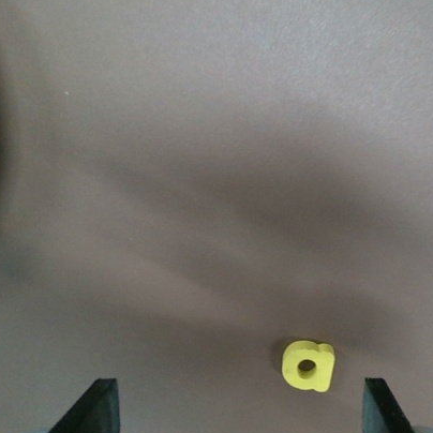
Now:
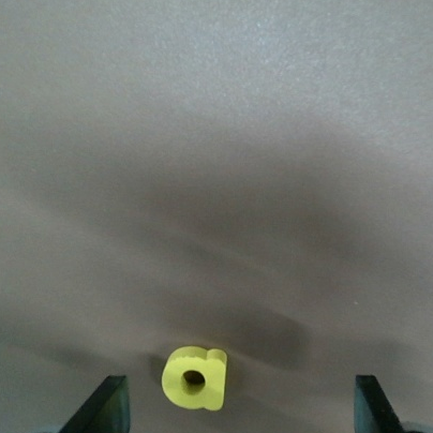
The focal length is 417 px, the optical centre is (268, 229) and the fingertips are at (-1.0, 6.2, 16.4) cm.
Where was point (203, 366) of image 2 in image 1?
[315, 356]
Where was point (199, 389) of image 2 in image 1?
[312, 374]
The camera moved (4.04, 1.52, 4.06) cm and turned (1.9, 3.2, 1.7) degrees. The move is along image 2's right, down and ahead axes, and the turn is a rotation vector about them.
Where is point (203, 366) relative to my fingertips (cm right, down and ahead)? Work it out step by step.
Match in image 1: (315, 356)
Lens distortion: small
With the camera's turn undone = (315, 356) rotated by (-1.9, -3.2, -1.7) degrees = (296, 369)
Shift in x = 296 - 203 = 93 px
Pixels from centre = 296 - 268 = 28 px
Depth = (focal length * move right - pixels from centre * move ahead) / shift = (417 * 4.04 - 28 * 4.06) / 93 = (1684.68 - 113.68) / 93 = 1571 / 93 = 16.9 cm
Right of the camera = (x - centre x) * depth / focal length = (203 - 268) * 16.9 / 417 = -2.6 cm
Down from the camera = (y - centre y) * depth / focal length = (366 - 229) * 16.9 / 417 = 5.6 cm
Offset = (right, down, depth) - fingertips = (-2.6, 5.6, 16.9) - (-1.0, 6.2, 16.4) = (-1.6, -0.6, 0.5) cm
Between the fingers? maybe
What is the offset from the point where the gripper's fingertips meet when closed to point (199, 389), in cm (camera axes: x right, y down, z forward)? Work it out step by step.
Match in image 1: (312, 374)
Lens distortion: small
With the camera's turn undone = (312, 374) rotated by (-1.9, -3.2, -1.7) degrees = (293, 388)
Shift in x = 293 - 199 = 94 px
Pixels from centre = 293 - 268 = 25 px
Depth = (focal length * move right - pixels from centre * move ahead) / shift = (417 * 4.04 - 25 * 4.06) / 94 = (1684.68 - 101.5) / 94 = 1583.18 / 94 = 16.8 cm
Right of the camera = (x - centre x) * depth / focal length = (199 - 268) * 16.8 / 417 = -2.8 cm
Down from the camera = (y - centre y) * depth / focal length = (389 - 229) * 16.8 / 417 = 6.4 cm
Offset = (right, down, depth) - fingertips = (-2.8, 6.4, 16.8) - (-1.0, 6.2, 16.4) = (-1.8, 0.2, 0.4) cm
Between the fingers? yes
